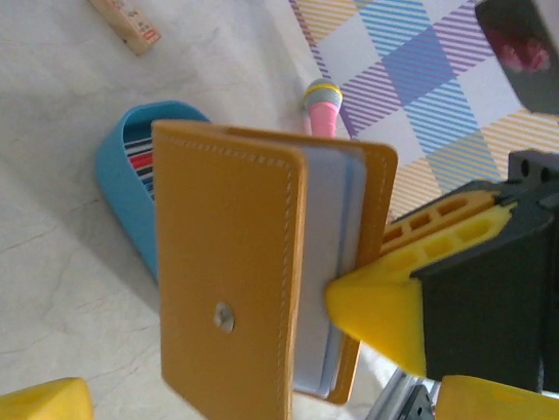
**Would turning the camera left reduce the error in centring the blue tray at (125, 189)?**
yes

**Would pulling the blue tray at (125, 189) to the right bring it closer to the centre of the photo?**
yes

